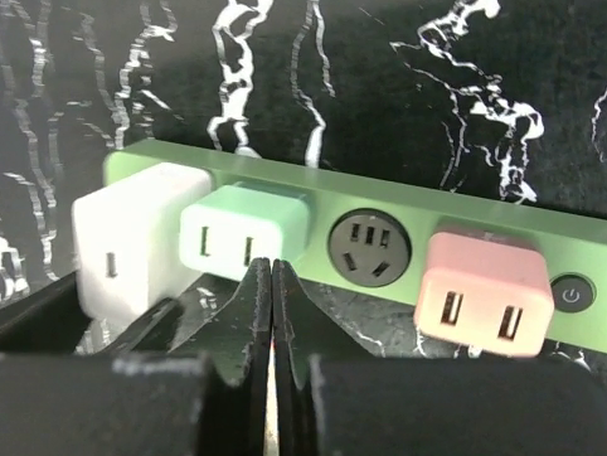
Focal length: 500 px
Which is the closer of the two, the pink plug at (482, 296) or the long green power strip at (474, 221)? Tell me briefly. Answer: Should be the pink plug.
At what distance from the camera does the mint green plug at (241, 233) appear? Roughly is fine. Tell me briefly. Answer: Looks like 18 cm.
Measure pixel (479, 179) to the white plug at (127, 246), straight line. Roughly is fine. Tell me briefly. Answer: Roughly 16 cm.
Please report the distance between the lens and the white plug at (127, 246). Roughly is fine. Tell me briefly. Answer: It's about 18 cm away.
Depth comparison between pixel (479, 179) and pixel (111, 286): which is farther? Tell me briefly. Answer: I'd go with pixel (479, 179).
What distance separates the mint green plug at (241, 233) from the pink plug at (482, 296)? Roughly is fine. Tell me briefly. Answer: Close to 8 cm.
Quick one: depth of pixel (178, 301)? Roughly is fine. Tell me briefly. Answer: I'd say 20 cm.
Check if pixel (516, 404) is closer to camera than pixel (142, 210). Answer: Yes
